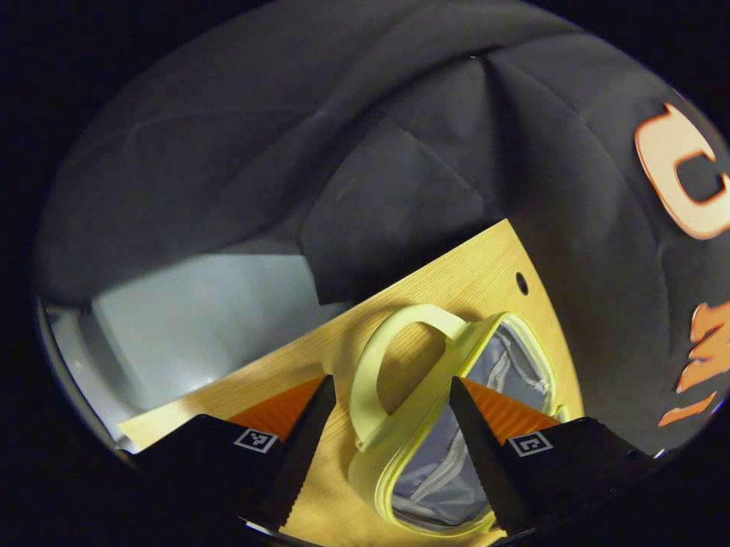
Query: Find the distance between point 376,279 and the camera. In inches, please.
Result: 33.8 inches or so.
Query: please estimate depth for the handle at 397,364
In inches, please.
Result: Looks like 8.5 inches.
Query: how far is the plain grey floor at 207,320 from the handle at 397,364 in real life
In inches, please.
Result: 28.8 inches or so.
